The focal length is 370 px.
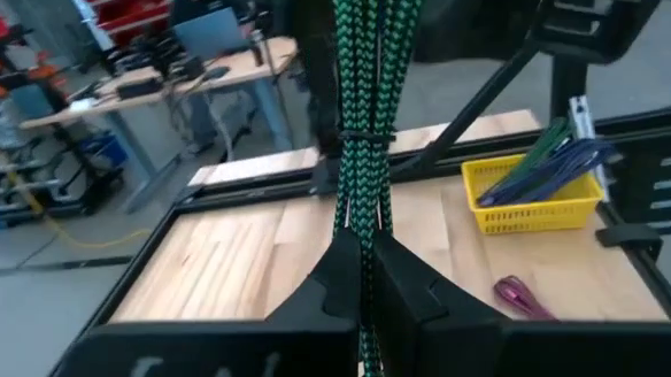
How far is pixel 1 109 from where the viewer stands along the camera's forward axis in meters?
2.368

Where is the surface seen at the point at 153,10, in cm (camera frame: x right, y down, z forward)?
(-202.3, -197.0, 405.6)

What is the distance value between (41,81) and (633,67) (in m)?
3.744

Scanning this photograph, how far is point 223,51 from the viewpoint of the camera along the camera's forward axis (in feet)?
7.558

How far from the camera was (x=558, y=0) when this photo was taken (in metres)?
0.145

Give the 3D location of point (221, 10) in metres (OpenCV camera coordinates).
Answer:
(-0.678, -1.051, 2.175)

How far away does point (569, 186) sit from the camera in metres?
0.503

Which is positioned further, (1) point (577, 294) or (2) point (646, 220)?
(2) point (646, 220)

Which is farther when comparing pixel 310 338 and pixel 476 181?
pixel 476 181

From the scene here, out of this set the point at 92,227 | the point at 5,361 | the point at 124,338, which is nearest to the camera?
the point at 124,338

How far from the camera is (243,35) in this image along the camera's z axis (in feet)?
7.425

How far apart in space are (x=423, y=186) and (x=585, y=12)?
50.6cm

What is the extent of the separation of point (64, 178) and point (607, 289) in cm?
335.2

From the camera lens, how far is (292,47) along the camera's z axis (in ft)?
6.669

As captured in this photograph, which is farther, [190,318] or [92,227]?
[92,227]

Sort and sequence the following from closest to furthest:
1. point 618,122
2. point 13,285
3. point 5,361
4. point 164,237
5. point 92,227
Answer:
point 618,122 → point 164,237 → point 5,361 → point 13,285 → point 92,227

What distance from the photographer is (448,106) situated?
274.3 centimetres

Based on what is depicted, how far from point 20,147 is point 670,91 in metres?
4.121

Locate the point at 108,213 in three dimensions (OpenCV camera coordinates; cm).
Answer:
(-175.7, 19.1, 284.3)

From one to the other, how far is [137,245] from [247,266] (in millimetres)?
2130

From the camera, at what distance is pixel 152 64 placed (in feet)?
7.108

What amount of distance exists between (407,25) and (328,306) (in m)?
0.069

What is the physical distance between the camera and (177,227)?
2.464 feet
